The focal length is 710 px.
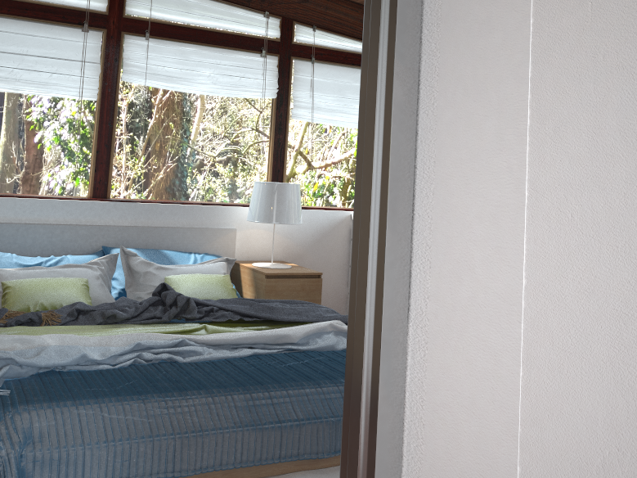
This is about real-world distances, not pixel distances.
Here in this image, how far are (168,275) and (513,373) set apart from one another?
3.69 meters

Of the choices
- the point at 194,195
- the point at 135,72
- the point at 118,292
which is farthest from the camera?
the point at 194,195

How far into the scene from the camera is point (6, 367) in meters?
2.80

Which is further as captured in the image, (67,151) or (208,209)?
(208,209)

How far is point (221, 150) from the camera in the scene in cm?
535

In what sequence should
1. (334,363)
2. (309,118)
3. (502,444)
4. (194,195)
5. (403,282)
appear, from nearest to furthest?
1. (502,444)
2. (403,282)
3. (334,363)
4. (194,195)
5. (309,118)

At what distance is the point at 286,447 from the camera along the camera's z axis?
2913 mm

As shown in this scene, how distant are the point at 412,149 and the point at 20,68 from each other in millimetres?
4168

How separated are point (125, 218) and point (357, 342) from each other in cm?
403

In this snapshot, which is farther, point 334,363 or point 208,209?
point 208,209

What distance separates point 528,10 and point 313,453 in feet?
7.76

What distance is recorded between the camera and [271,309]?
392cm

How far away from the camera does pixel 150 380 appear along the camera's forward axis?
9.84ft

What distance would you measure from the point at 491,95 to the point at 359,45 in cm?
505

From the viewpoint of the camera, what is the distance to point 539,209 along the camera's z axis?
0.90 metres

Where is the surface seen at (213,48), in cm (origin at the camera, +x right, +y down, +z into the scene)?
(-79, -142, 520)

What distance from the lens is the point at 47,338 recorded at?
10.3 feet

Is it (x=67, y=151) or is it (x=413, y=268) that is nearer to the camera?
(x=413, y=268)

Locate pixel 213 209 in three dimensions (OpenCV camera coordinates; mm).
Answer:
(-762, -217, 5221)

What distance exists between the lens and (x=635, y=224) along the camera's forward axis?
30.7 inches

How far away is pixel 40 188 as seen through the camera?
4.75 m

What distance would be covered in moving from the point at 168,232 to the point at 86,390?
2.32m

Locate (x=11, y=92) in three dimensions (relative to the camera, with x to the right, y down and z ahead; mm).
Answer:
(-2040, -954, 4578)
